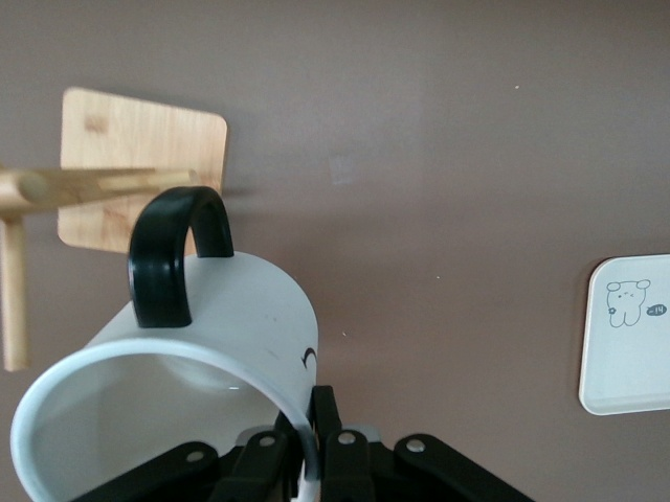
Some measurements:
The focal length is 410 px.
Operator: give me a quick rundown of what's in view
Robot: A white mug with a black handle is in the lower left, with black gripper fingers at its rim. Behind it is a wooden stand with a flat base and pegs, and a white tray with a small cartoon drawing sits at the right edge. Everything is against a plain brownish-grey surface.
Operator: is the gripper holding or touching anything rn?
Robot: Yes, its black fingers are at the rim of the white mug.
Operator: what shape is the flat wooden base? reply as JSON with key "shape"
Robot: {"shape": "rounded rectangle"}
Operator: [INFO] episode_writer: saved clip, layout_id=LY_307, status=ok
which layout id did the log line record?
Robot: LY_307
Operator: Find the distance between the cup @ column 200, row 357 and the wooden rack @ column 127, row 187.
Robot: 0.239 m
Operator: Where along the depth axis is the cup @ column 200, row 357, counting from the camera?
Robot: 0.105 m
